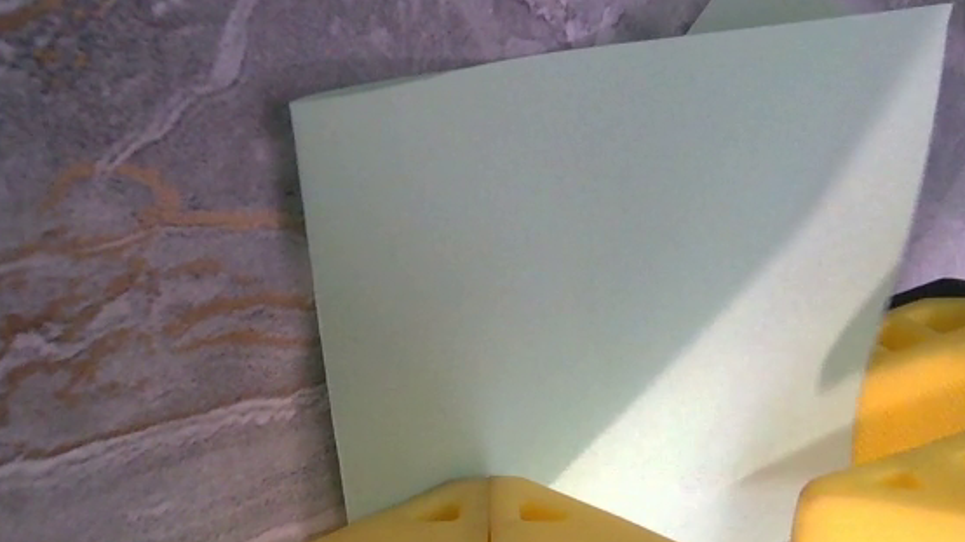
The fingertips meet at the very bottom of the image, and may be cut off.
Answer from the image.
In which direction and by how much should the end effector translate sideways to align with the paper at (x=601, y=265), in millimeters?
Probably 15 mm to the right.
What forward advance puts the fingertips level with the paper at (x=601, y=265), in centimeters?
1.2 cm in the pointing direction.
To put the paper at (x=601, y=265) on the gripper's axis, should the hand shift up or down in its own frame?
Go up.
